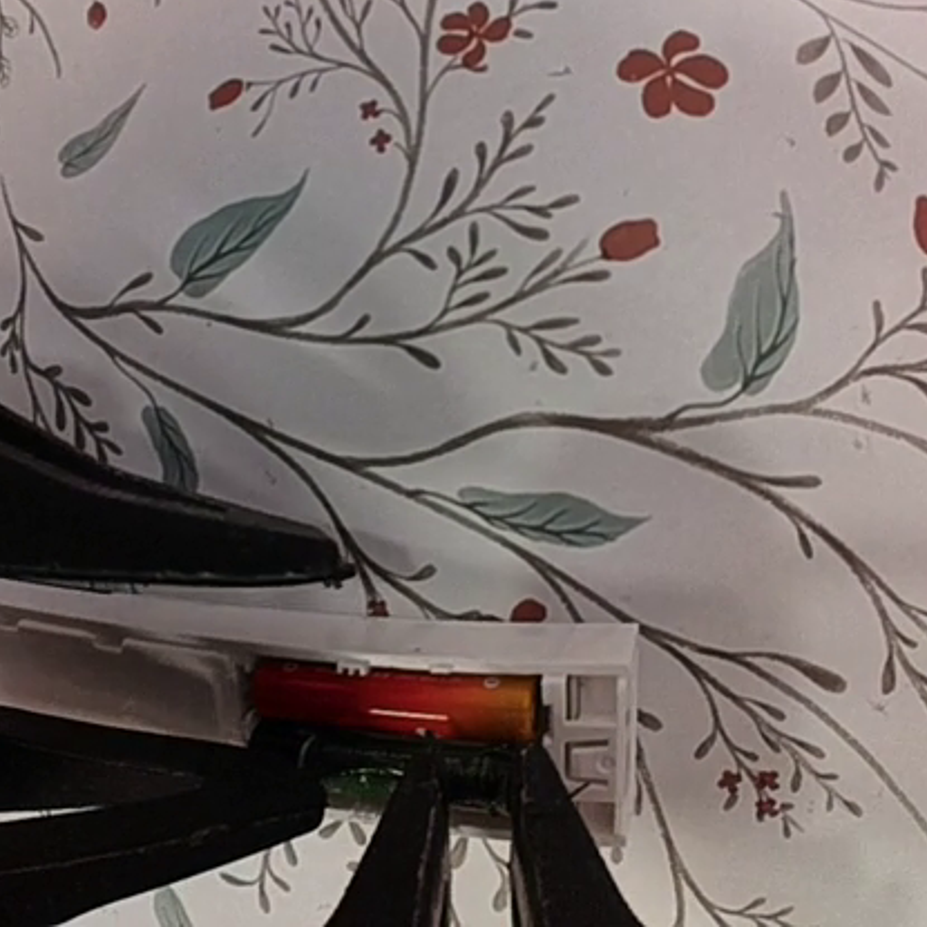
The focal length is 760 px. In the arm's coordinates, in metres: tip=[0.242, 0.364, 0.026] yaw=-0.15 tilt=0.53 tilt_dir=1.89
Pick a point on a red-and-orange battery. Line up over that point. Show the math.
Red-and-orange battery: at (383, 702)
Spot straight below the gripper: (478, 776)
Error right in the picture ≈ -0.014 m
Error up in the picture ≈ 0.009 m
Picture right, in the arm's axes = (cos(yaw), sin(yaw)) = (cos(-0.15), sin(-0.15)) = (0.989, -0.149)
Picture up, in the arm's axes = (-sin(yaw), cos(yaw)) = (0.149, 0.989)
Move = error right × picture right + error up × picture up = -0.014 × (0.989, -0.149) + 0.009 × (0.149, 0.989) = (-0.013, 0.011) m
Goal = tip + move = (0.242, 0.364) + (-0.013, 0.011) = (0.229, 0.375) m
Distance to move = √((-0.013)² + 0.011²) = 0.017 m
Lined up before moving (within 0.02 m)? 0.017 < 0.02, so yes
